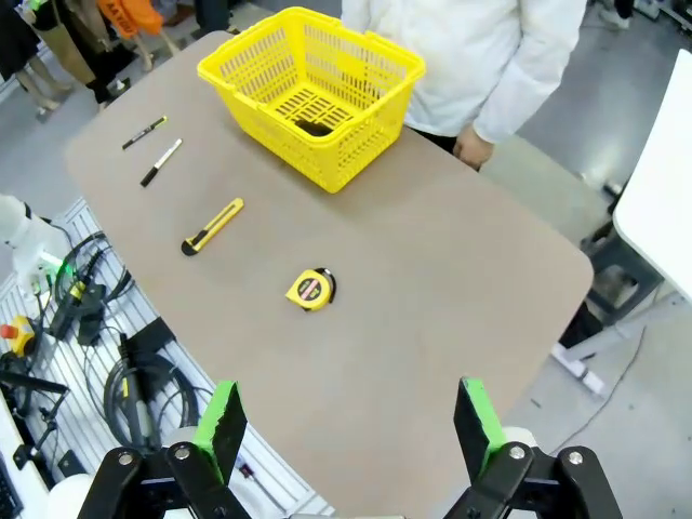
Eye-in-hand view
The depth at the yellow basket at (298, 70) is 78.9 centimetres.
From the image, the width of the tape measure at (314, 289) is estimated at 6.5 centimetres.
The 3D distance between the tape measure at (314, 289) and the yellow basket at (298, 70) comes to 50.4 centimetres.
